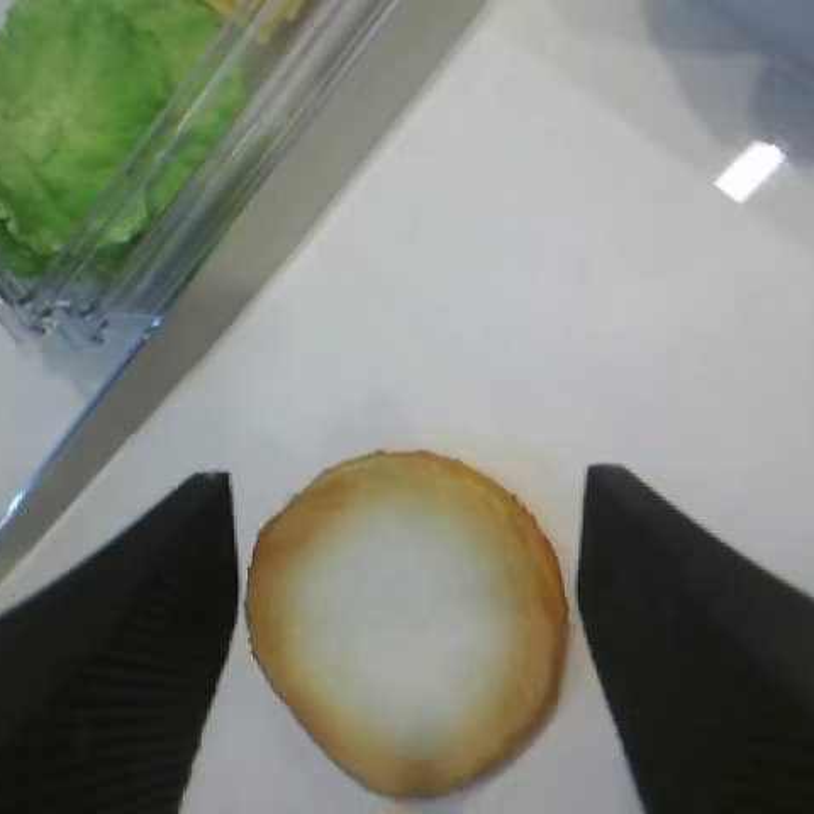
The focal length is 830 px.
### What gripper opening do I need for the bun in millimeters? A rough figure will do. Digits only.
94

